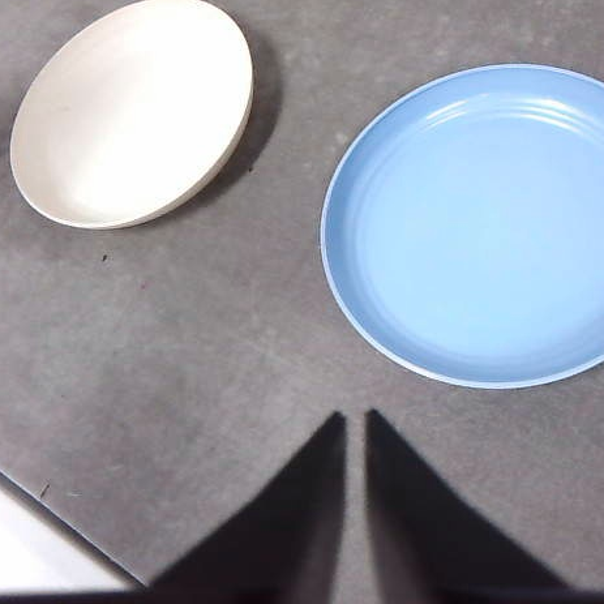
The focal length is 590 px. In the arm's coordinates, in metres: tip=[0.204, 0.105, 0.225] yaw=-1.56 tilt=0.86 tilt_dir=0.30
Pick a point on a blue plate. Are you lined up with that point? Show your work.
Blue plate: pixel (509, 225)
Spot straight below the gripper: (476, 515)
Gap right in the picture ~ 0.033 m
Gap up in the picture ~ 0.158 m
Picture right, in the arm's axes = (cos(yaw), sin(yaw)) = (cos(-1.56), sin(-1.56)) = (0.011, -1.000)
Picture up, in the arm's axes = (-sin(yaw), cos(yaw)) = (1.000, 0.011)
Move = gap right * picture right + gap up * picture up = 0.033 * (0.011, -1.000) + 0.158 * (1.000, 0.011) = (0.158, -0.031) m
Target = tip + move = (0.204, 0.105) + (0.158, -0.031) = (0.362, 0.074) m
Length of the move = sqrt(0.158**2 + (-0.031)**2) = 0.161 m
Lined up (within 0.02 m)? 0.161 >= 0.02, so no
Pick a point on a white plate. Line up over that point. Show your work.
White plate: pixel (132, 112)
Spot straight below the gripper: (476, 515)
Gap right in the picture ~ -0.239 m
Gap up in the picture ~ 0.295 m
Picture right, in the arm's axes = (cos(yaw), sin(yaw)) = (cos(-1.56), sin(-1.56)) = (0.011, -1.000)
Picture up, in the arm's axes = (-sin(yaw), cos(yaw)) = (1.000, 0.011)
Move = gap right * picture right + gap up * picture up = -0.239 * (0.011, -1.000) + 0.295 * (1.000, 0.011) = (0.292, 0.242) m
Target = tip + move = (0.204, 0.105) + (0.292, 0.242) = (0.496, 0.347) m
Length of the move = sqrt(0.292**2 + 0.242**2) = 0.379 m
Lined up to begin with (within 0.02 m)? 0.379 >= 0.02, so no
